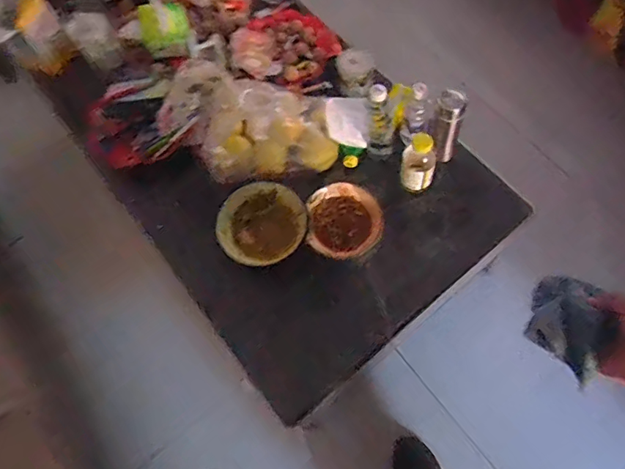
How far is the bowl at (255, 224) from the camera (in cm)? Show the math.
Edges: (215, 224), (307, 224)
True span ≈ 19.3 cm
Span in pixels = 307 − 215 = 92 px
Focal length ≈ 500 px
Depth = focal length × true span ÷ span in pixels = 500 × 19.3 ÷ 92 = 104.9 cm
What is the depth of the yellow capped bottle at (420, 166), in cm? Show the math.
Edges: (423, 132), (414, 193)
True span ≈ 12.9 cm
Span in pixels = √((423 − 414)² + (193 − 132)²) = 62 px
Depth = focal length × true span ÷ span in pixels = 500 × 12.9 ÷ 62 = 104.0 cm
